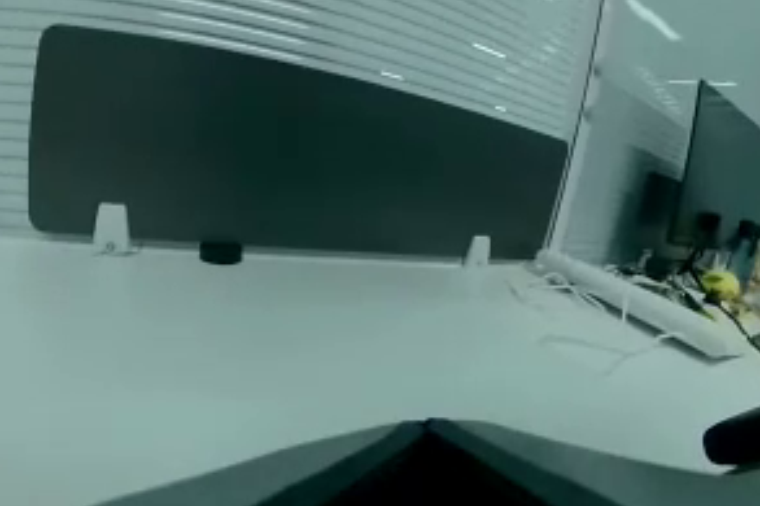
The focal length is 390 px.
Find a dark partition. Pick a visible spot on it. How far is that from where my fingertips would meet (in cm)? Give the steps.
Where the fingertips would meet: pixel (436, 413), depth ~ 11.0 cm
Dark partition: pixel (273, 149), depth ~ 46.0 cm
Ahead = object depth - fingertip depth = 46.0 - 11.0 = 35.0 cm
Right of the fingertips ~ -17.5 cm
Down from the fingertips ~ -15.8 cm
Straight-line distance = sqrt(ahead**2 + right**2 + down**2) = sqrt(35.0**2 + (-17.5)**2 + (-15.8)**2) = 42.2 cm
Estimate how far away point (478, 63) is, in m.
0.588
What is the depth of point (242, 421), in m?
0.218
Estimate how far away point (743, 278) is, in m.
0.815
